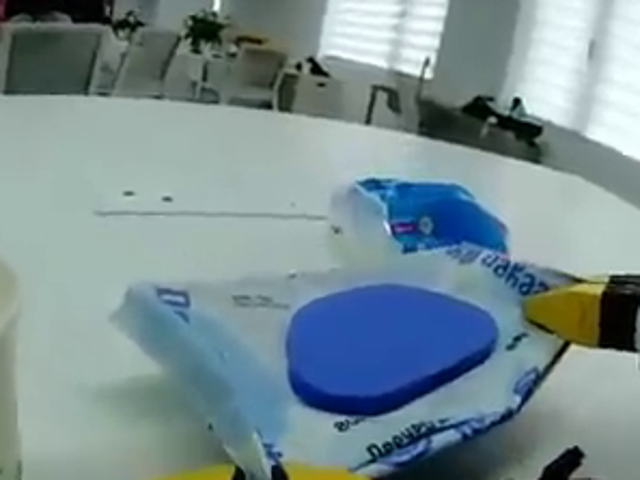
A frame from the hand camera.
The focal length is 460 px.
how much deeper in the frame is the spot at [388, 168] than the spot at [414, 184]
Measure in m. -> about 0.365 m
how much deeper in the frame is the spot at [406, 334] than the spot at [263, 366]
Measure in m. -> about 0.036 m
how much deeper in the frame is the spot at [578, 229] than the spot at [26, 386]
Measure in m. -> about 0.562 m
